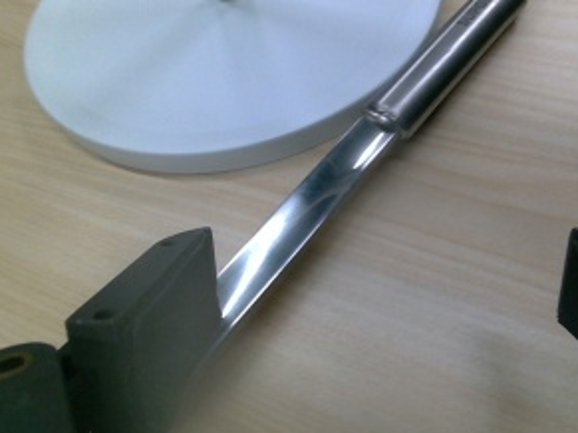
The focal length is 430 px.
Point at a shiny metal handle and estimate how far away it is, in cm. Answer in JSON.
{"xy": [406, 104], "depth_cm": 15.6}
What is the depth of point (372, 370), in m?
0.129
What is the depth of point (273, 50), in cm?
18.4
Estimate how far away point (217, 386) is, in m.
0.132
